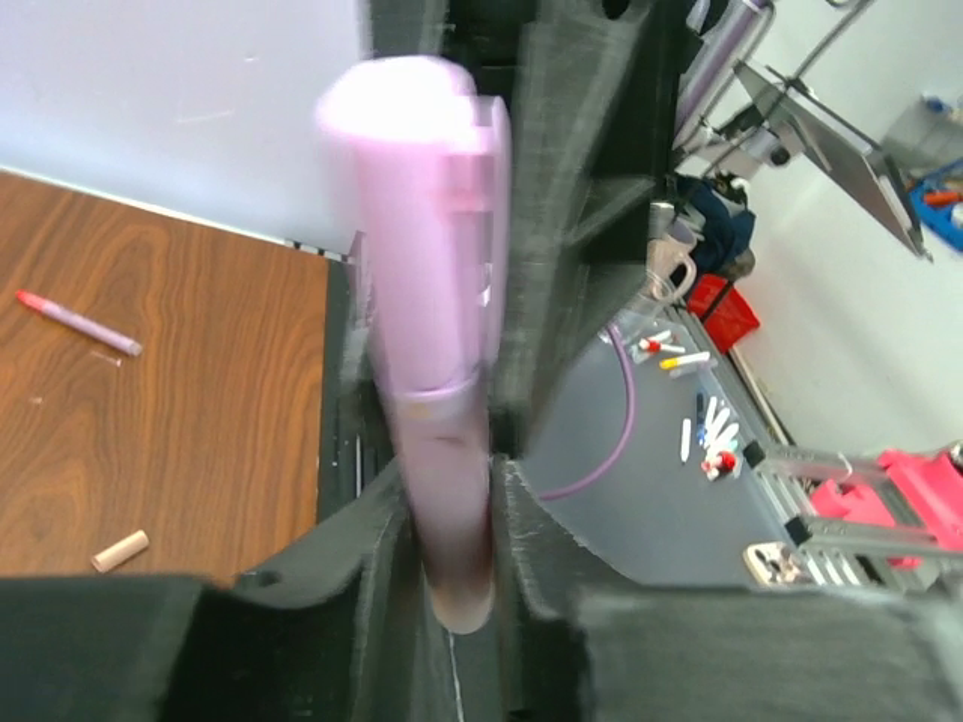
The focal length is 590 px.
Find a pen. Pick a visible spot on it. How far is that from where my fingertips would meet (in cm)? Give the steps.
Where the fingertips would meet: pixel (458, 462), depth ≈ 14.8 cm
Pen: pixel (35, 301), depth ≈ 47.5 cm
Forward = object depth - fingertip depth = 47.5 - 14.8 = 32.7 cm
Right of the fingertips ≈ -36.5 cm
Down from the fingertips ≈ -7.7 cm
Total distance = sqrt(forward^2 + right^2 + down^2) = sqrt(32.7^2 + (-36.5)^2 + (-7.7)^2) = 49.6 cm
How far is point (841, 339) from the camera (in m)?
2.333
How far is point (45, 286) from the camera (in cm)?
49.8
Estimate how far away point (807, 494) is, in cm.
77.4
